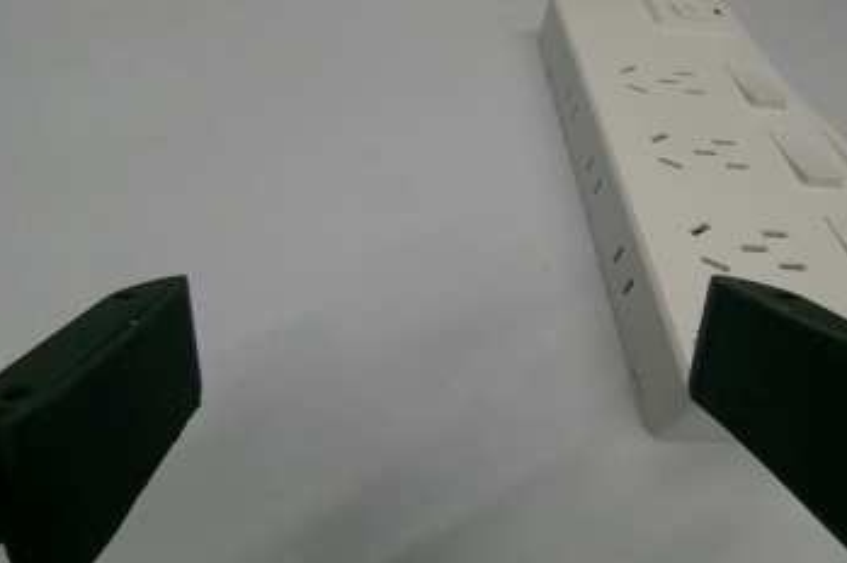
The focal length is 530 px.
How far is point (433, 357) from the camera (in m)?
0.157
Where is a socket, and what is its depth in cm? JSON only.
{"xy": [722, 192], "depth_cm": 17.0}
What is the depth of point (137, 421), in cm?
7.4
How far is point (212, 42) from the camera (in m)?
0.250
